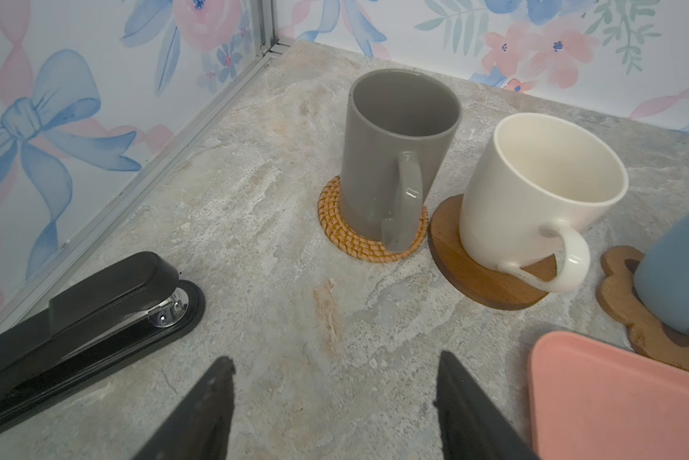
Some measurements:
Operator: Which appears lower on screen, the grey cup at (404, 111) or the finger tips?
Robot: In the picture, the finger tips appear lower than the grey cup at (404, 111).
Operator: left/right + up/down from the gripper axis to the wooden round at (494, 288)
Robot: You'd move 13.0 cm right and 9.1 cm down.
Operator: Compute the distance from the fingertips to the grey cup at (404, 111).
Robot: I estimate 20.2 cm.
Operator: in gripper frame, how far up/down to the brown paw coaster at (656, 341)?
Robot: The gripper should go 11.4 cm down.
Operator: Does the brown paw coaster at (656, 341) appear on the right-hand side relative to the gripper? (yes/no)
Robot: yes
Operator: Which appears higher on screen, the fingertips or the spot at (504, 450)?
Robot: In the 2D image, the fingertips appear higher than the spot at (504, 450).
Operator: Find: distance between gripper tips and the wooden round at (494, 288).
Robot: 20.4 cm, roughly.
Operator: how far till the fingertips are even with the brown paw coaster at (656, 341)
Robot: Something like 10.0 cm.
